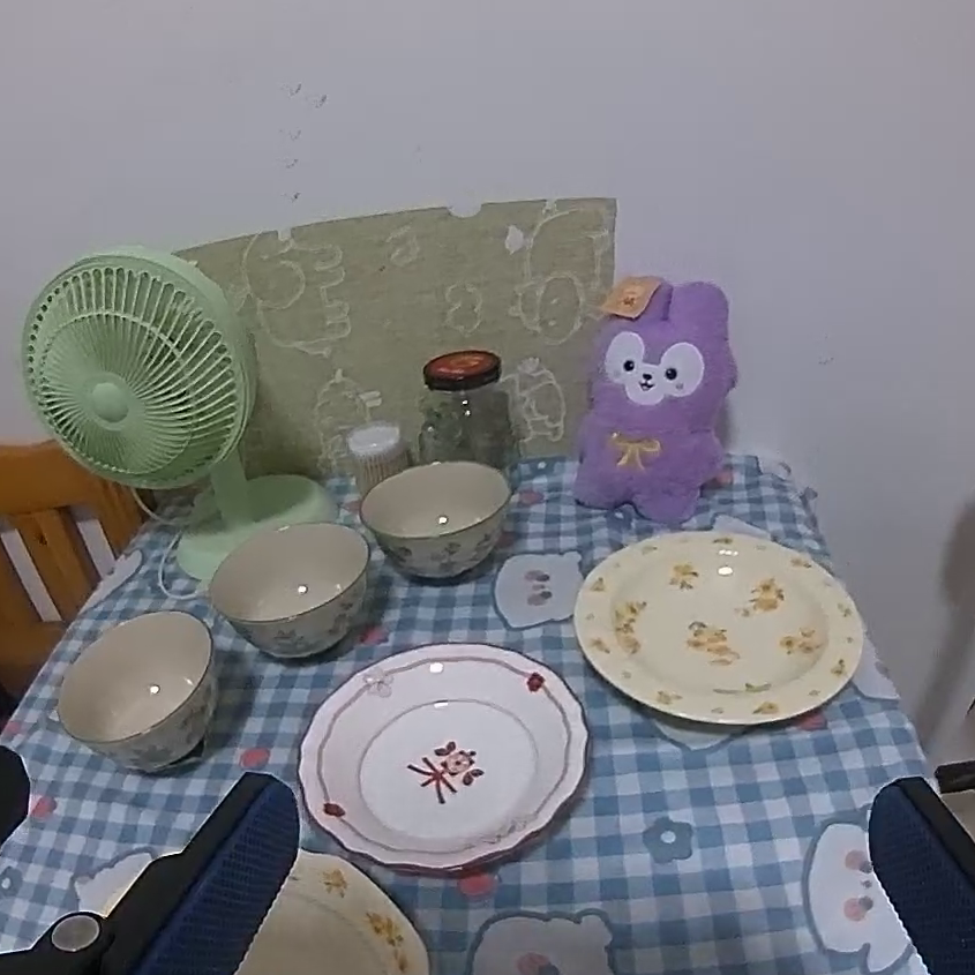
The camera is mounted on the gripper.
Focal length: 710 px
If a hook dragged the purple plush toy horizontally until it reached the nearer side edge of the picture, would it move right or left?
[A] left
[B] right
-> [B]
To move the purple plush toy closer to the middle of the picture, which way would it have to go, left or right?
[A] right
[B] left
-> [B]
